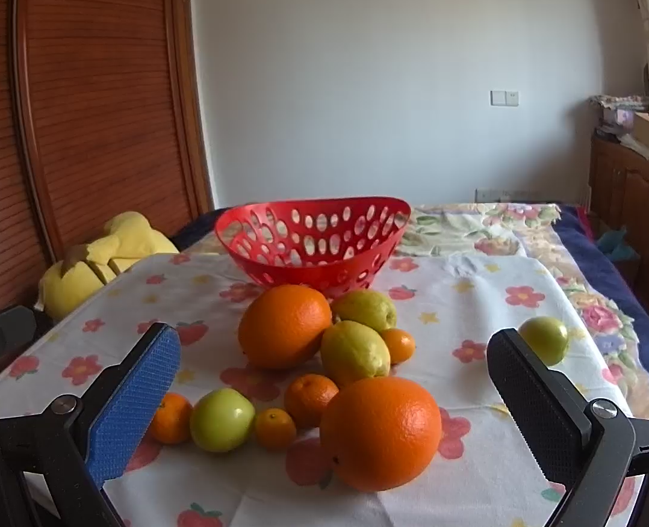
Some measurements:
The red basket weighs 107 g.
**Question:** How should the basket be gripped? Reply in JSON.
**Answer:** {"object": "basket", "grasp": "pinch the rim from above", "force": "gentle", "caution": "avoid knocking the fruit beside it"}

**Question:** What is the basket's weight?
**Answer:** 107 g

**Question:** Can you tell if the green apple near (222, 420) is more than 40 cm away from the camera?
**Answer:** No.

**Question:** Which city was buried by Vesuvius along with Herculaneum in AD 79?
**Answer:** Pompeii

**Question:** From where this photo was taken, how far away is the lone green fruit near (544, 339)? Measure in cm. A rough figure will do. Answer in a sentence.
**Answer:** The range from the camera to the lone green fruit near (544, 339) is 29 cm.

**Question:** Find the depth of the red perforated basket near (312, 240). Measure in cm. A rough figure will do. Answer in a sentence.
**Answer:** The depth at the red perforated basket near (312, 240) is 56 cm.

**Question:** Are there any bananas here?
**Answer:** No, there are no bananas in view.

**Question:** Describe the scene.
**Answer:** Assorted fruit and a red basket with holes sit on a white cloth patterned with flowers and strawberries. Two gripper fingers reach in from the sides. Behind are a plain pale wall and brown wooden furniture.

